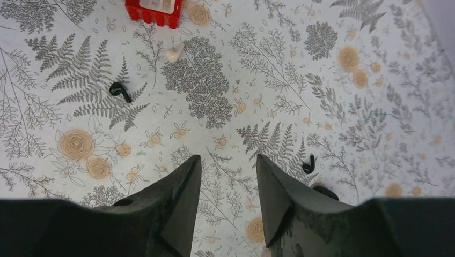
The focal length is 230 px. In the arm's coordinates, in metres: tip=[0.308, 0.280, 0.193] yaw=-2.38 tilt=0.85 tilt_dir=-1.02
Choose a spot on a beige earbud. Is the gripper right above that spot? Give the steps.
Beige earbud: at (173, 54)
Spot straight below the gripper: (198, 137)
Error right in the image ≈ -0.034 m
Error up in the image ≈ 0.115 m
Image right, in the arm's axes = (cos(yaw), sin(yaw)) = (cos(-2.38), sin(-2.38)) = (-0.724, -0.690)
Image up, in the arm's axes = (-sin(yaw), cos(yaw)) = (0.690, -0.724)
Move = error right * image right + error up * image up = -0.034 * (-0.724, -0.690) + 0.115 * (0.690, -0.724) = (0.104, -0.060) m
New position = tip + move = (0.308, 0.280) + (0.104, -0.060) = (0.412, 0.220) m
Length of the move = sqrt(0.104^2 + (-0.060)^2) = 0.120 m
Lined up (within 0.02 m)? 0.120 >= 0.02, so no
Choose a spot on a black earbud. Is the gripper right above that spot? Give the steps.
Black earbud: at (117, 89)
Spot straight below the gripper: (198, 137)
Error right in the image ≈ -0.103 m
Error up in the image ≈ 0.065 m
Image right, in the arm's axes = (cos(yaw), sin(yaw)) = (cos(-2.38), sin(-2.38)) = (-0.724, -0.690)
Image up, in the arm's axes = (-sin(yaw), cos(yaw)) = (0.690, -0.724)
Move = error right * image right + error up * image up = -0.103 * (-0.724, -0.690) + 0.065 * (0.690, -0.724) = (0.119, 0.024) m
New position = tip + move = (0.308, 0.280) + (0.119, 0.024) = (0.427, 0.304) m
Length of the move = sqrt(0.119^2 + 0.024^2) = 0.121 m
Lined up (within 0.02 m)? 0.121 >= 0.02, so no
